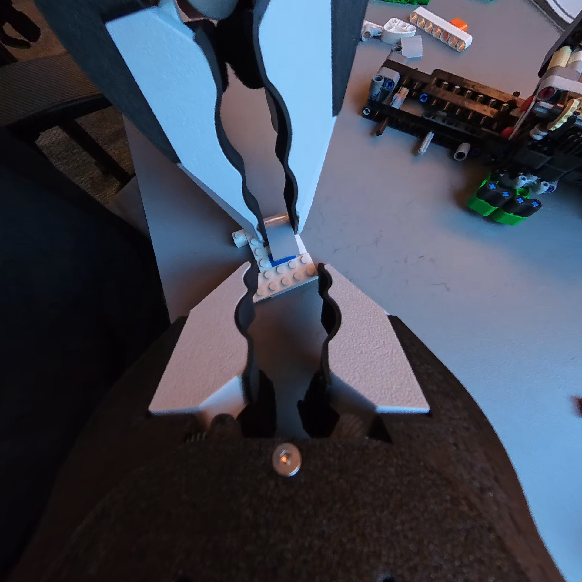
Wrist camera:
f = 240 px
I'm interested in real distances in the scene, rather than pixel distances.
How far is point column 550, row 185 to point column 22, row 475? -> 35.4 cm
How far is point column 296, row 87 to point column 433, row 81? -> 13.4 cm
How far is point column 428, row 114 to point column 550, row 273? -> 13.1 cm
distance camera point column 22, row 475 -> 13.6 cm
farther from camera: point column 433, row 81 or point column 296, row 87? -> point column 433, row 81
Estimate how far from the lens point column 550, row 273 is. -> 14.7 cm
